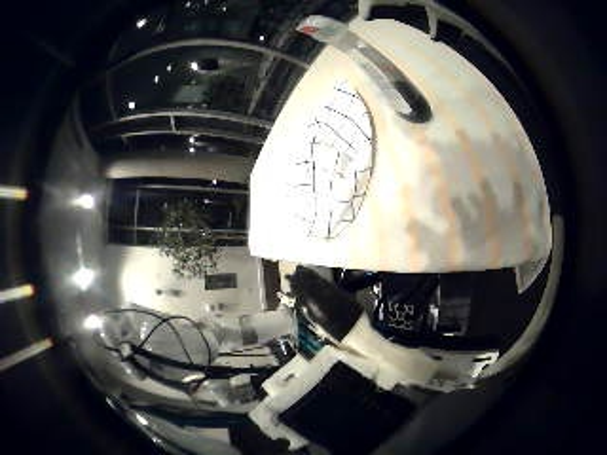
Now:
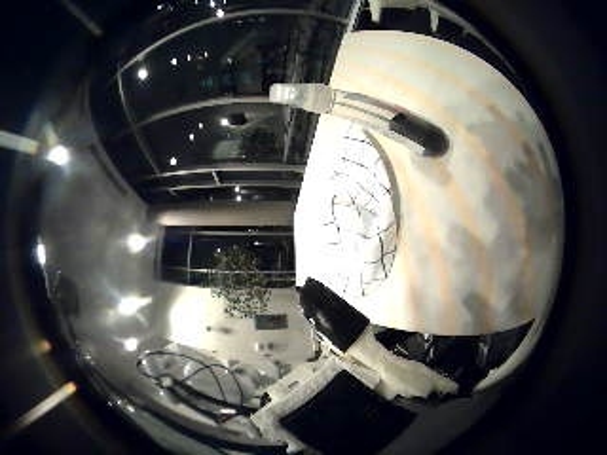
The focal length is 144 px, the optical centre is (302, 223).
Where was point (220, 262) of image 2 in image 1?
[169, 218]
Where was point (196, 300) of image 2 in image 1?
[144, 261]
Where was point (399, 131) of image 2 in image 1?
[396, 89]
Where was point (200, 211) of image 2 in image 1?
[151, 161]
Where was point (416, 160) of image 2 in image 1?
[398, 122]
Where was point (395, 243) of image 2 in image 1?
[366, 188]
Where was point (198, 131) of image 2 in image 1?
[164, 73]
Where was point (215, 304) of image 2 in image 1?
[163, 264]
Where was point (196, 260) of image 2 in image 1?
[143, 218]
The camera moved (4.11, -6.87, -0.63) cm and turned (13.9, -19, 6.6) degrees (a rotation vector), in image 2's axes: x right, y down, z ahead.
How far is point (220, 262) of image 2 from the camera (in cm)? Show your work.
In image 1: (169, 218)
Lens distortion: too large to triangulate
Depth ≈ 228.8 cm
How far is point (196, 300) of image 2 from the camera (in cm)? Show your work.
In image 1: (144, 261)
Lens distortion: too large to triangulate
Depth ≈ 265.8 cm
